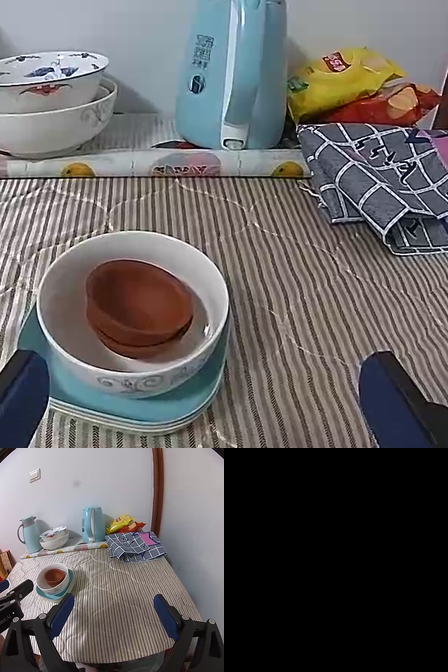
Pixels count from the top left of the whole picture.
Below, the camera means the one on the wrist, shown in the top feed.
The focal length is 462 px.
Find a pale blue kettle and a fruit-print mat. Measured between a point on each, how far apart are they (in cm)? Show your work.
Pale blue kettle: pixel (235, 69), depth ≈ 45.9 cm
Fruit-print mat: pixel (77, 167), depth ≈ 50.4 cm
Gap across the image ≈ 20.0 cm
Depth gap = 50.4 - 45.9 = 4.5 cm
Total distance = sqrt(gap across the image^2 + depth gap^2) = sqrt(20.0^2 + 4.5^2) = 20.5 cm
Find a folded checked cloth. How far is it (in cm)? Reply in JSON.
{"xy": [415, 185], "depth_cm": 50.5}
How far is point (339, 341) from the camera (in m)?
0.36
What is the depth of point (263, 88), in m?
0.53
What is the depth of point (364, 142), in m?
0.52
